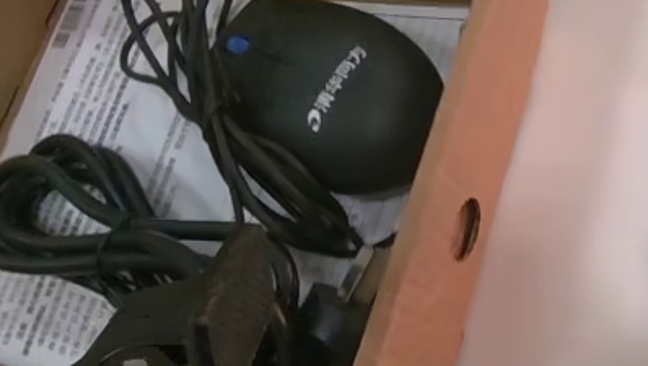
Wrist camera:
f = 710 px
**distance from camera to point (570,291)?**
20.2 cm

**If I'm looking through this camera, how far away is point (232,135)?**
23.1 cm

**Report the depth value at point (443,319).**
19.5 cm

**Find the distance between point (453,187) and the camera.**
18.3 cm

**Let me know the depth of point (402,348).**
17.5 cm

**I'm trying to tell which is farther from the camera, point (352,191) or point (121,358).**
point (352,191)

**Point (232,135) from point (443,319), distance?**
8.8 cm

